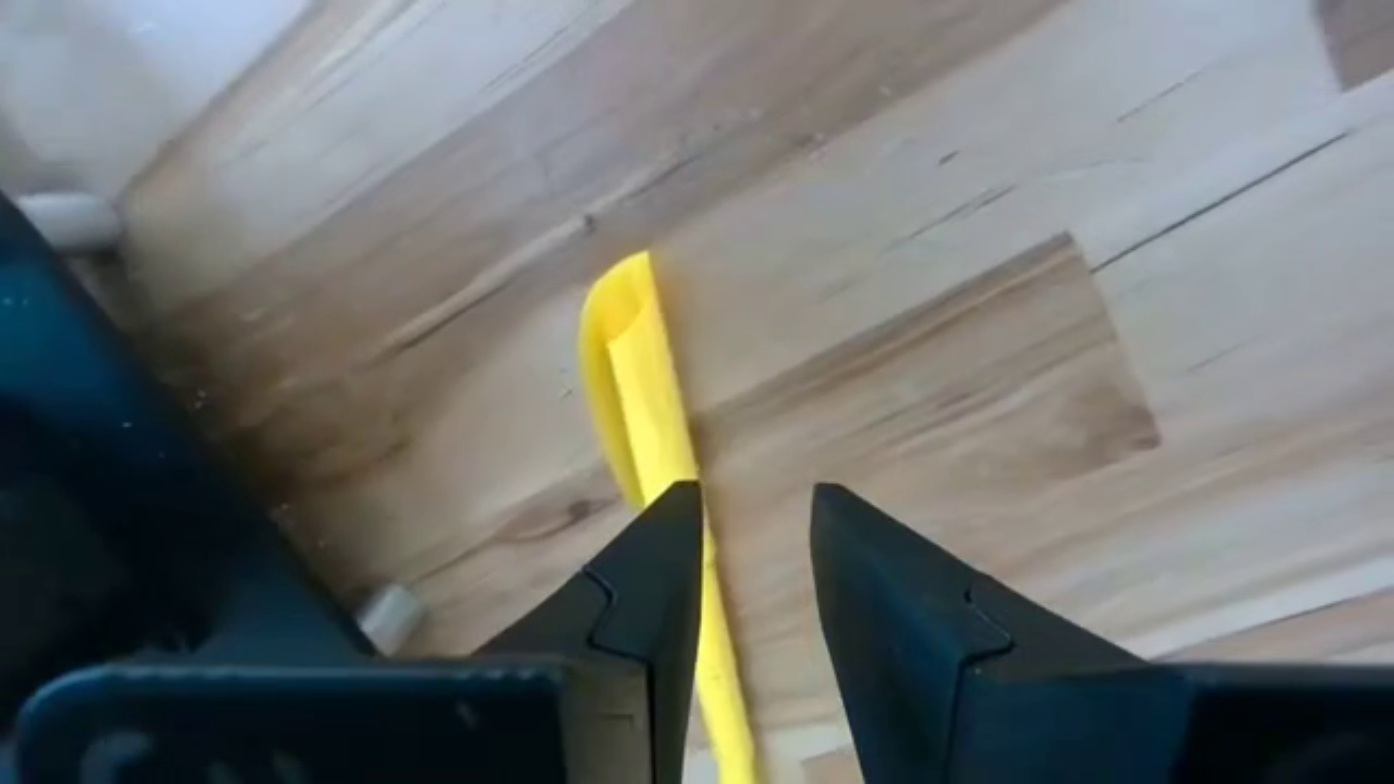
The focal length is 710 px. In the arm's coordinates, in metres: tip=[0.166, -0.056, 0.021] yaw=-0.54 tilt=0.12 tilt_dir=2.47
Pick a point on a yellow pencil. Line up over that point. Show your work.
Yellow pencil: pixel (647, 438)
Going straight down, the gripper lands at: (772, 446)
Offset right in the picture ≈ -0.023 m
Offset up in the picture ≈ 0.002 m
Picture right, in the arm's axes = (cos(yaw), sin(yaw)) = (cos(-0.54), sin(-0.54)) = (0.858, -0.514)
Picture up, in the arm's axes = (-sin(yaw), cos(yaw)) = (0.514, 0.858)
Move = offset right · picture right + offset up · picture up = -0.023 · (0.858, -0.514) + 0.002 · (0.514, 0.858) = (-0.019, 0.014) m
Target = tip + move = (0.166, -0.056) + (-0.019, 0.014) = (0.147, -0.042) m
Length of the move = √((-0.019)² + 0.014²) = 0.024 m
Lined up already (within 0.02 m)? 0.024 ≥ 0.02, so no
